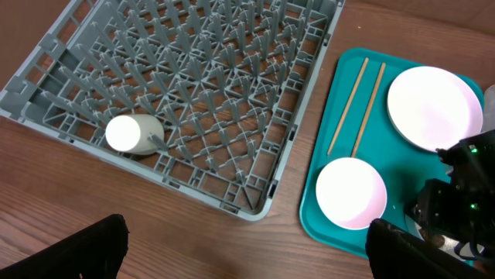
Looking at the gripper, is the white cup near (129, 128) off to its left or its right? Left.
Suppose you drive the end effector forward by 45 centimetres. Would you still come up short of the white cup near (129, 128)? Return a boolean. False
